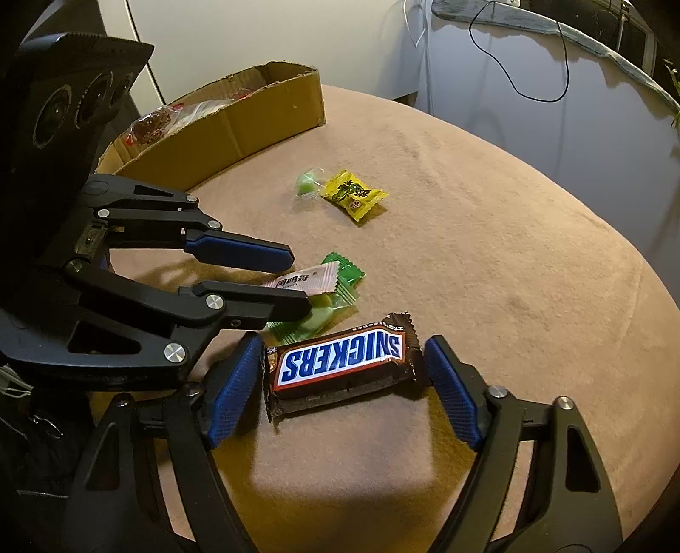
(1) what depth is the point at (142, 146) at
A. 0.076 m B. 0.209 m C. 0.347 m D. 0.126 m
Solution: B.
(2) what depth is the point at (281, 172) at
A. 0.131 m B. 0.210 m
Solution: B.
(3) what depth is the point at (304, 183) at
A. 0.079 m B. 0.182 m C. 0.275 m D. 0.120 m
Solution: B.
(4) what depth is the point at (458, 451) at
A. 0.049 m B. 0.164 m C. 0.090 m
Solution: C.
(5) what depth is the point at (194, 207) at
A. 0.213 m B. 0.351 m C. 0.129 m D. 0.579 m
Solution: C.
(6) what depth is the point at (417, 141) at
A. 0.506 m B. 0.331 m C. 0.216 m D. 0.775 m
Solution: C.
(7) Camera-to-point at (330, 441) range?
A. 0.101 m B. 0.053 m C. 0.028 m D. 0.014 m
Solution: A.
